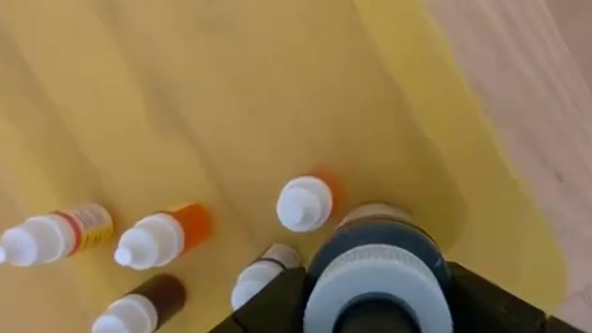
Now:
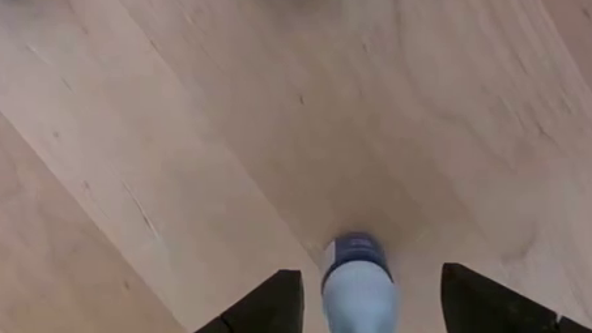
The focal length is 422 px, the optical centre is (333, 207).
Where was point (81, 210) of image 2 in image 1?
out of view
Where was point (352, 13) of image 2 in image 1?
out of view
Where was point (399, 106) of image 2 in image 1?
out of view
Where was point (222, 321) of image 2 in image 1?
on the gripper
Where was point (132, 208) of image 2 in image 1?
out of view
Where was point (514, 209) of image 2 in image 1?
out of view
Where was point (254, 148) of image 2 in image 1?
out of view
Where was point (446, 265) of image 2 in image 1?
on the gripper
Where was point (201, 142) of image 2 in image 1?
out of view
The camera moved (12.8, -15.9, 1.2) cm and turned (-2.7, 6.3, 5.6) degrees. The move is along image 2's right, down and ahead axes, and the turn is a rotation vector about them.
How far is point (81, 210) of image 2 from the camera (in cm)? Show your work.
Match in image 1: out of view, so can't triangulate
Estimated depth: about 12.5 cm
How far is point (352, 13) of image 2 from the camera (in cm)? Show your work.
Match in image 1: out of view, so can't triangulate
Estimated depth: about 11.4 cm
